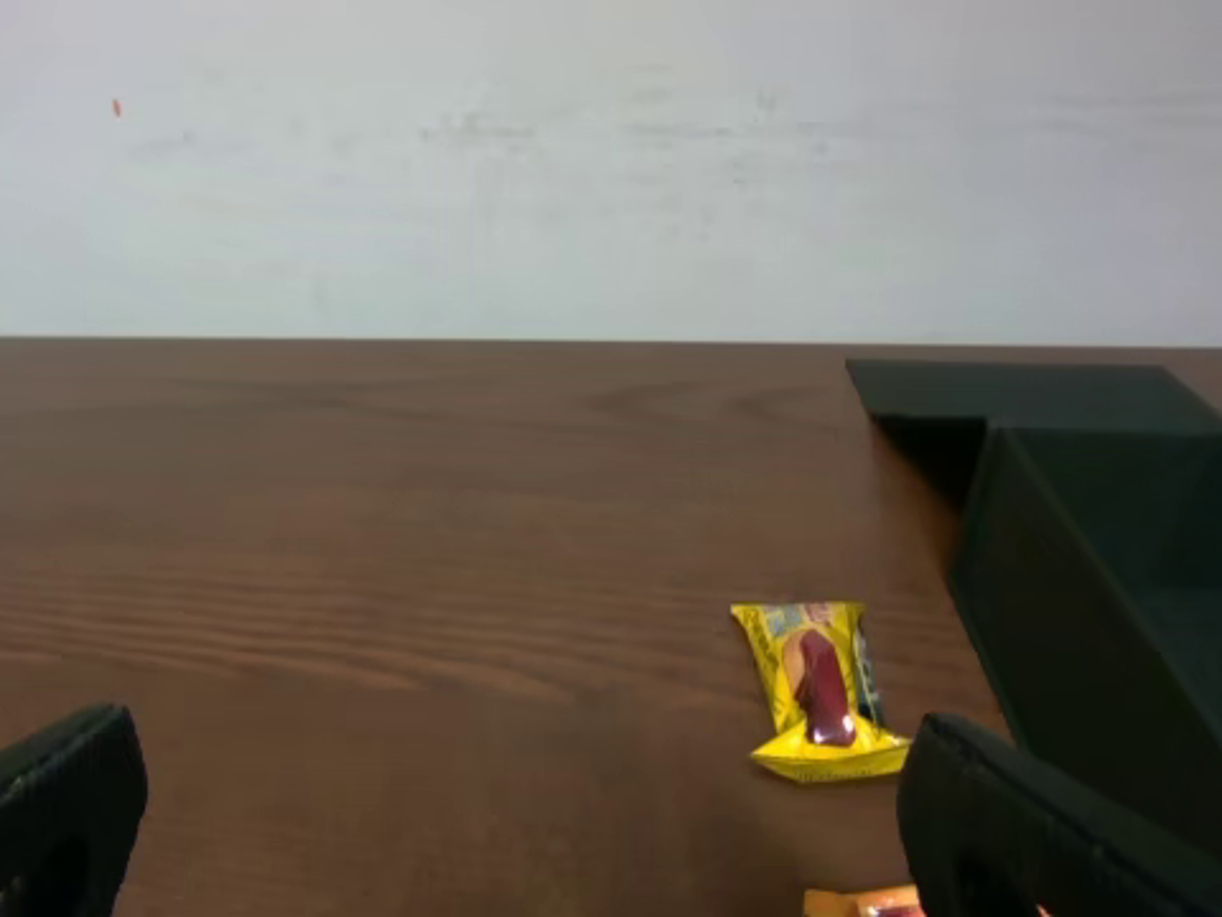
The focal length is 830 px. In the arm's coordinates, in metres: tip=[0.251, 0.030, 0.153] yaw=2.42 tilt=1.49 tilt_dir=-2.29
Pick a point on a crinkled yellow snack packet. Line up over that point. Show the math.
Crinkled yellow snack packet: pixel (833, 742)
Spot straight below the gripper: below the image
Gap right in the image ~ 0.099 m
Gap up in the image ~ 0.120 m
Image right, in the arm's axes = (cos(yaw), sin(yaw)) = (cos(2.42), sin(2.42)) = (-0.751, 0.661)
Image up, in the arm's axes = (-sin(yaw), cos(yaw)) = (-0.661, -0.751)
Move = gap right * image right + gap up * image up = 0.099 * (-0.751, 0.661) + 0.120 * (-0.661, -0.751) = (-0.154, -0.025) m
New position = tip + move = (0.251, 0.030) + (-0.154, -0.025) = (0.097, 0.005) m
Distance to move = sqrt((-0.154)**2 + (-0.025)**2) = 0.156 m
Lined up already (within 0.02 m)? 0.156 >= 0.02, so no
